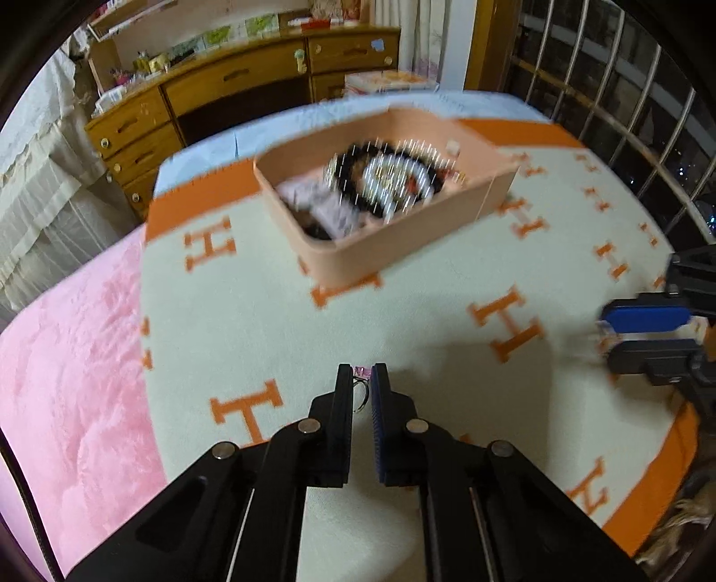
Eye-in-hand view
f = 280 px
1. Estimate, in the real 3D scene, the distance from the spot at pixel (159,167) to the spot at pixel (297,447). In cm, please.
Around 115.5 centimeters.
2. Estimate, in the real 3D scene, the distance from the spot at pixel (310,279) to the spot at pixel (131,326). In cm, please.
Around 33.5 centimeters.
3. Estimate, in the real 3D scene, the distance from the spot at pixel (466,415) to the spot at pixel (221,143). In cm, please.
Around 39.1 centimeters.
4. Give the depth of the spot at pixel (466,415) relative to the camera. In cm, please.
Around 14.0 centimeters.
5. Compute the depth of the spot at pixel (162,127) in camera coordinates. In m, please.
Around 0.632 meters.
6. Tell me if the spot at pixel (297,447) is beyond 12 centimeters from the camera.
No.
